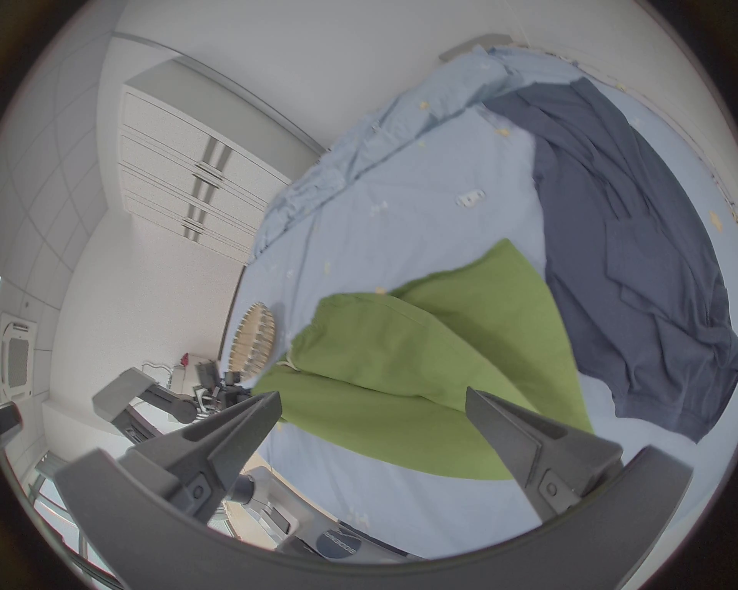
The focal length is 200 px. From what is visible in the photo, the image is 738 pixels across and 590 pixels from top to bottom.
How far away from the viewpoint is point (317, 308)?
424mm

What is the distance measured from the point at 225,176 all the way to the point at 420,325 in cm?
167.9

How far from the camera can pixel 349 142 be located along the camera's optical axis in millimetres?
648

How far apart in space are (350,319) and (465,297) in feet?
0.628

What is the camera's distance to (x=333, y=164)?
67.1 cm

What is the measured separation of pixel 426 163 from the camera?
410 millimetres

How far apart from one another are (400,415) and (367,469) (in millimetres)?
131

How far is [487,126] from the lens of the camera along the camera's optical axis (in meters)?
0.315

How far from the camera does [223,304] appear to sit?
2.813 meters

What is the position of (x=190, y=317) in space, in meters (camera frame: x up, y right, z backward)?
(-0.326, -2.657, -2.360)

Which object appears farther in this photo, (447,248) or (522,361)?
(447,248)

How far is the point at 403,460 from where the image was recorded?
0.637 feet

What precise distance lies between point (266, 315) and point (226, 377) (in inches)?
8.84

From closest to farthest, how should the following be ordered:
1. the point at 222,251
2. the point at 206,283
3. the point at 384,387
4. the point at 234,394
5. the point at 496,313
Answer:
the point at 496,313 < the point at 384,387 < the point at 234,394 < the point at 222,251 < the point at 206,283

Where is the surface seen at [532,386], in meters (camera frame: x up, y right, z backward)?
(-0.092, 0.165, -0.154)

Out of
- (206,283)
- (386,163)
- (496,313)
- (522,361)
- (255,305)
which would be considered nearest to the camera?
(522,361)

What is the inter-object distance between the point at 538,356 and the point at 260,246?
129.8cm

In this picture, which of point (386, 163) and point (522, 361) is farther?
point (386, 163)

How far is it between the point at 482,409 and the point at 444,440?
0.167 m

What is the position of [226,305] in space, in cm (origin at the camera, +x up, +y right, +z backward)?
(-16.2, -233.3, -284.6)

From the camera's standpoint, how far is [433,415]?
209mm

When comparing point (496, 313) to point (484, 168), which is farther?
point (484, 168)

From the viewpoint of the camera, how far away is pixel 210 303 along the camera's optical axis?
8.591 ft
